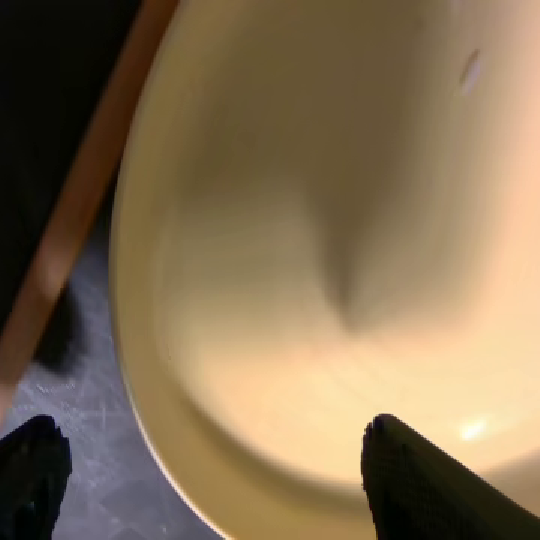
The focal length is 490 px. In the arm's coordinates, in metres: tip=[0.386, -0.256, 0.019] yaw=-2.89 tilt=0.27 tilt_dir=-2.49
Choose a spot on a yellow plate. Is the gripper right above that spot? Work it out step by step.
Yellow plate: at (399, 210)
Going straight down, the gripper lands at: (189, 407)
Offset right in the image: about 0.048 m
Offset up in the image: about 0.040 m
Image right, in the arm's axes = (cos(yaw), sin(yaw)) = (cos(-2.89), sin(-2.89)) = (-0.969, -0.249)
Image up, in the arm's axes = (-sin(yaw), cos(yaw)) = (0.249, -0.969)
Move = offset right * image right + offset up * image up = 0.048 * (-0.969, -0.249) + 0.040 * (0.249, -0.969) = (-0.037, -0.051) m
Target = tip + move = (0.386, -0.256) + (-0.037, -0.051) = (0.349, -0.307) m
Length of the move = sqrt((-0.037)^2 + (-0.051)^2) = 0.063 m
Lined up (within 0.02 m)? 0.063 >= 0.02, so no
